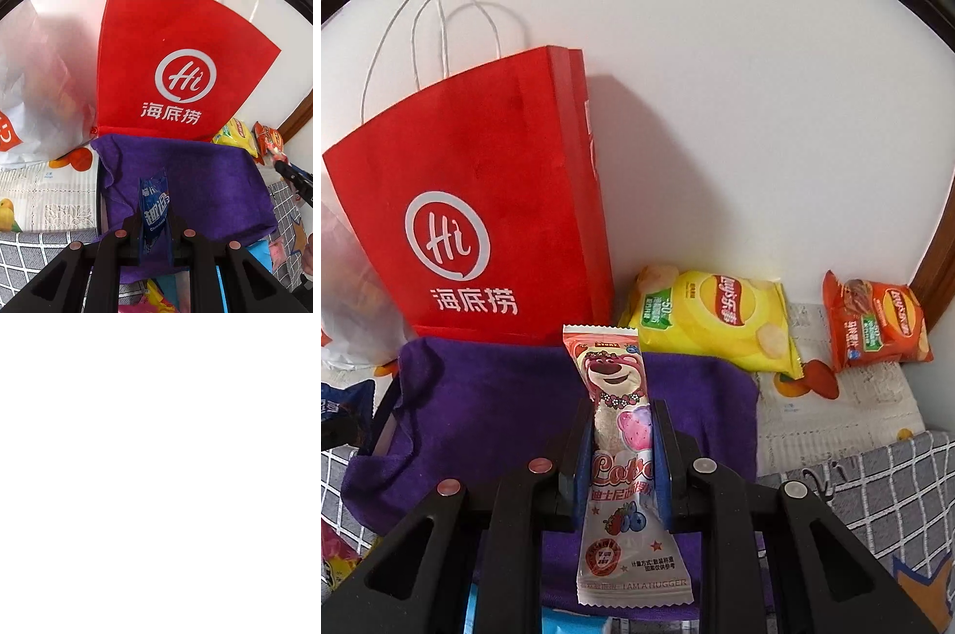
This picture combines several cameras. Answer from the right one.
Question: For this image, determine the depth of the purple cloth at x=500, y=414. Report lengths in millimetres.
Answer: 245

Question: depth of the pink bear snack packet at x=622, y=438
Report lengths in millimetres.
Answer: 101

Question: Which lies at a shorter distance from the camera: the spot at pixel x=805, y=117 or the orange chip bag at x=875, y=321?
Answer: spot at pixel x=805, y=117

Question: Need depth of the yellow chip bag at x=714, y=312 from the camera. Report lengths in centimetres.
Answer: 28.2

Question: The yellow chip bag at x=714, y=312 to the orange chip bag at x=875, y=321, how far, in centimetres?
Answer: 20.8

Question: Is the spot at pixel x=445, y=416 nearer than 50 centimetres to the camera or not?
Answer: Yes

